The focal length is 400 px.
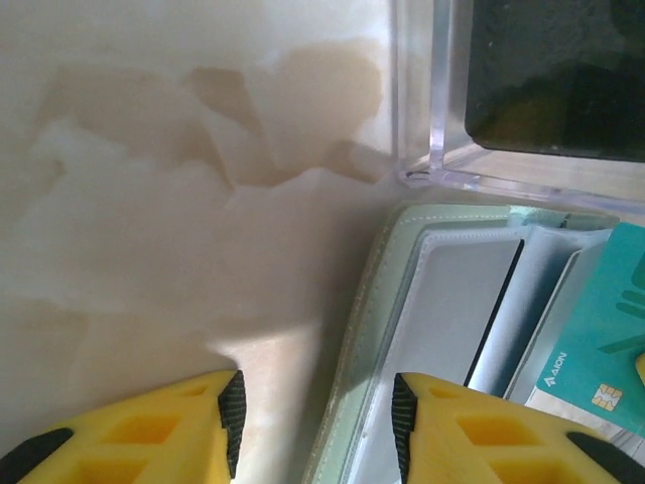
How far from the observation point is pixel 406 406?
0.269 feet

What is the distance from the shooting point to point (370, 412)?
0.103 meters

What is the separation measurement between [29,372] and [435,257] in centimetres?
8.7

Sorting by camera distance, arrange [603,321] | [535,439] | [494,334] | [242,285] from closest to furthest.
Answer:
[535,439] < [242,285] < [494,334] < [603,321]

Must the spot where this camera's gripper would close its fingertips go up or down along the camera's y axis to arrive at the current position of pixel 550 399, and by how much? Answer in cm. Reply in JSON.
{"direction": "down", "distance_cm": 5.9}

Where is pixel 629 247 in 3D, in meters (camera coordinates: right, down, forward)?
(0.129, 0.001, 0.161)

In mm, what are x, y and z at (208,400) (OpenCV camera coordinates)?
(-20, 29, 73)

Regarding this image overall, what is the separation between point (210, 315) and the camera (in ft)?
0.268

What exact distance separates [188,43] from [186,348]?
0.057 metres

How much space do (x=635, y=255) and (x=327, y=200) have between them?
0.149m

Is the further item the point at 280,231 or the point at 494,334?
the point at 494,334

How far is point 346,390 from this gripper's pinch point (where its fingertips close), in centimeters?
0.8

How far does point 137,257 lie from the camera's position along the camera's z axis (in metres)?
0.069

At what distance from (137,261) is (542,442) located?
0.072 metres

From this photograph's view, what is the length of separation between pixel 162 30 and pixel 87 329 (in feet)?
0.166

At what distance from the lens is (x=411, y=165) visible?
97 mm

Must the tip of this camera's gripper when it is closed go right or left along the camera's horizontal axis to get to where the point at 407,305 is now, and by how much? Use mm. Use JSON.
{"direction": "right", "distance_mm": 21}

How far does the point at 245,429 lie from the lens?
0.101m

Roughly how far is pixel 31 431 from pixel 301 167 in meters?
0.069

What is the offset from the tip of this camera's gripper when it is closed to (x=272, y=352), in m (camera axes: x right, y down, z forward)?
(-0.011, -0.008, 0.002)

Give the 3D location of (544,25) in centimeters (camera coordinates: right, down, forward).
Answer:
(4.2, -4.1, 7.3)

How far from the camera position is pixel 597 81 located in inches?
2.81

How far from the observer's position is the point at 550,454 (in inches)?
2.27

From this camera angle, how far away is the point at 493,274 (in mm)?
121

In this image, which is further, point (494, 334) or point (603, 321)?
point (603, 321)

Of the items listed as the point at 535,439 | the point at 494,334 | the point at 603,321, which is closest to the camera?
the point at 535,439

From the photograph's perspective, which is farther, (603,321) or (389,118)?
(603,321)
